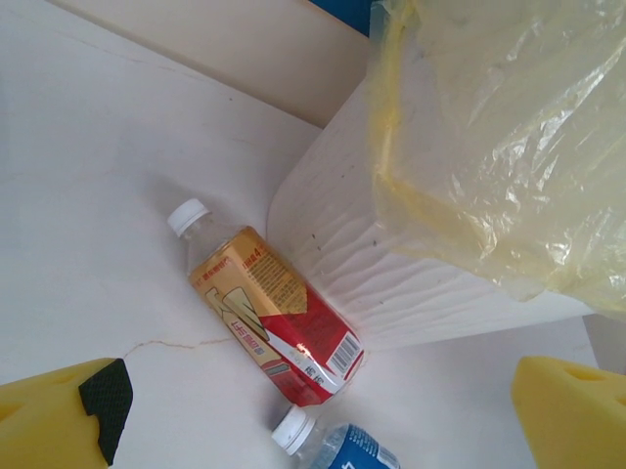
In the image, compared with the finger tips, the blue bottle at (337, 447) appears lower.
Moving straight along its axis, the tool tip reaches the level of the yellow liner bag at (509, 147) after 0.089 metres.
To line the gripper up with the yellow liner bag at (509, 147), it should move 0.078 metres to the right and 0.036 metres up.
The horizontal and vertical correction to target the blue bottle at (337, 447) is 0.015 metres to the right and 0.179 metres down.
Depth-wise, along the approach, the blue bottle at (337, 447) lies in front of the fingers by 0.107 metres.
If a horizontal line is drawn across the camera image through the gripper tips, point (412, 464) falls below it.
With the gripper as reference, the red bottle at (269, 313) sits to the left.
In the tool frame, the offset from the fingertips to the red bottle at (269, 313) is 0.034 metres to the left, 0.097 metres down and 0.152 metres forward.
